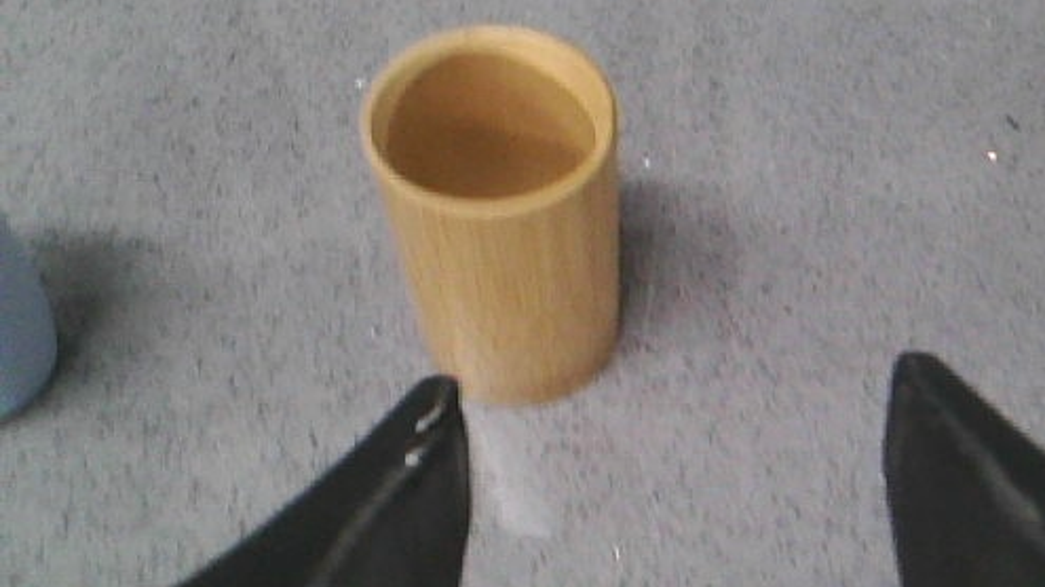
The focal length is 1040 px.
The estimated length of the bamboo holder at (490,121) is 142 mm.
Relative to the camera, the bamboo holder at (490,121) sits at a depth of 373 mm.
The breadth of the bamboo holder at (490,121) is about 71 mm.
